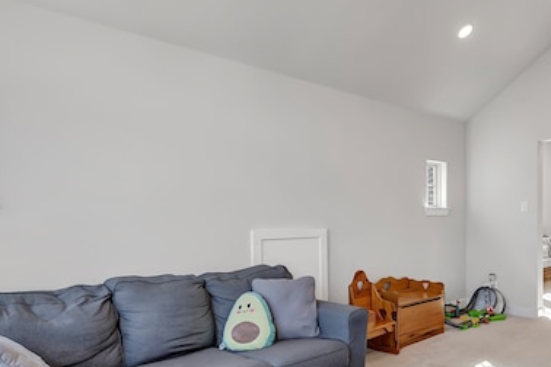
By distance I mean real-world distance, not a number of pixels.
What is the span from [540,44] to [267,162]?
355 centimetres

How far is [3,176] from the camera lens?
9.67ft

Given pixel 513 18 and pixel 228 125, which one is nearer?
pixel 228 125

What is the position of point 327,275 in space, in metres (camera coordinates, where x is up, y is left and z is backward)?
(-0.85, -0.48, -4.49)

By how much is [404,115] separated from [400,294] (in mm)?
1977

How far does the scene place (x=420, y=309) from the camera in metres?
4.63

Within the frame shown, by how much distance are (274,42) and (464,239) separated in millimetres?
3821

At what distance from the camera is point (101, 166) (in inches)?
129

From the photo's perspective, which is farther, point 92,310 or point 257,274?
point 257,274

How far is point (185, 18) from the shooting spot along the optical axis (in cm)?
343

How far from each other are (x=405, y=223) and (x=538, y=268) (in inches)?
69.2

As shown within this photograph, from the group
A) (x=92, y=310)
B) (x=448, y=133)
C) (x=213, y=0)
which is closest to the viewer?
(x=92, y=310)

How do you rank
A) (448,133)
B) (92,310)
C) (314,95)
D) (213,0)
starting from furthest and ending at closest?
(448,133) → (314,95) → (213,0) → (92,310)

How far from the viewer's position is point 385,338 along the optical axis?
172 inches

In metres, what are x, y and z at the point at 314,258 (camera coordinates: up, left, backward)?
(-0.67, -0.35, -4.40)

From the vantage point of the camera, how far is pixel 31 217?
9.89ft

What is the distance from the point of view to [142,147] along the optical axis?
3454 millimetres

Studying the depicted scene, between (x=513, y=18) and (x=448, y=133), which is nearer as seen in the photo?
(x=513, y=18)

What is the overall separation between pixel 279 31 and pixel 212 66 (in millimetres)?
566

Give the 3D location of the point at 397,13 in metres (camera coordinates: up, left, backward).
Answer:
(1.39, -1.00, -4.01)

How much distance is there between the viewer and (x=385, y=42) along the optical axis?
14.1ft

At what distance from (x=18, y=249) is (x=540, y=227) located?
5231 millimetres

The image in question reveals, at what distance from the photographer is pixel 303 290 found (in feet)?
11.1
